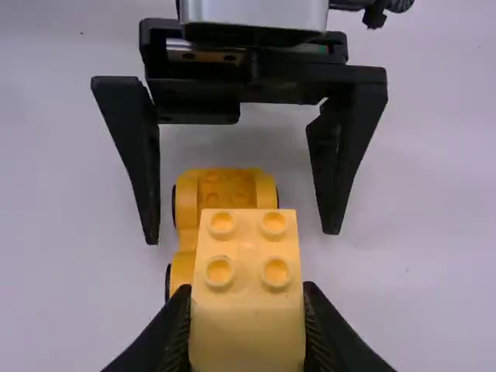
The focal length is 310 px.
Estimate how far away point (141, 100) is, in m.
0.133
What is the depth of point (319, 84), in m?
0.148
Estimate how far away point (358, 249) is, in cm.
19.0
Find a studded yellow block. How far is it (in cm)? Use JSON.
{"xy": [246, 296], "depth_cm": 8.4}
